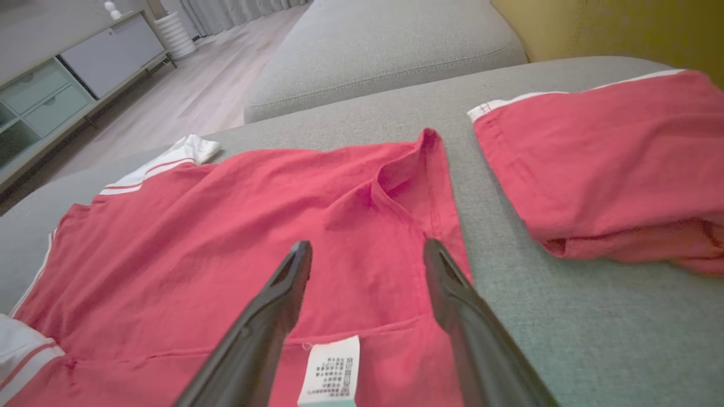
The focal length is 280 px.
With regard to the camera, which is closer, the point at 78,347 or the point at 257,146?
the point at 78,347

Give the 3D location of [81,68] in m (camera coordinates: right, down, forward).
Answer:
(-1.845, -1.036, 1.717)

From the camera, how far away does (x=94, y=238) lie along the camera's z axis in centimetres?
25.4

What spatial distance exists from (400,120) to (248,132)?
205 millimetres

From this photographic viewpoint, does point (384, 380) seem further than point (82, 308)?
No

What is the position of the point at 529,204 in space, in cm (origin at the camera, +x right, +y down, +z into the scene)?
(9.4, -1.2, 15.6)

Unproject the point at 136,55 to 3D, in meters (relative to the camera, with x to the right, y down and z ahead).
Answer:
(-1.786, -1.344, 2.109)

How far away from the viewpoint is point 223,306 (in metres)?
0.183

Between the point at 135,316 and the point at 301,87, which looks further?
the point at 301,87

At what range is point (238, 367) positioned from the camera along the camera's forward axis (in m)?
0.060

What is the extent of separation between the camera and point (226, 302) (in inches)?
7.23

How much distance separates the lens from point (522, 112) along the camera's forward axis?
0.202 meters

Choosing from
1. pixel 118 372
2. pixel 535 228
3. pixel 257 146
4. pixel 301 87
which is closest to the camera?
pixel 535 228

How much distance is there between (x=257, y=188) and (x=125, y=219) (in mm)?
139

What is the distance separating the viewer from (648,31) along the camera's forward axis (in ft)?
1.137

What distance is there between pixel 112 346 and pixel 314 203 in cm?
16.8

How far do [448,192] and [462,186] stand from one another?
0.014 meters

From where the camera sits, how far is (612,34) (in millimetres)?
362

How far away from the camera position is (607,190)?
13.7cm

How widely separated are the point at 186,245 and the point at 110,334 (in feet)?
0.250

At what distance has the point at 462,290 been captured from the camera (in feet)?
0.261

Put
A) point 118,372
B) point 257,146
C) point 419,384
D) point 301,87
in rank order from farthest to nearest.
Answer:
1. point 301,87
2. point 257,146
3. point 118,372
4. point 419,384

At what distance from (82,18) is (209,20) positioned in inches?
53.62
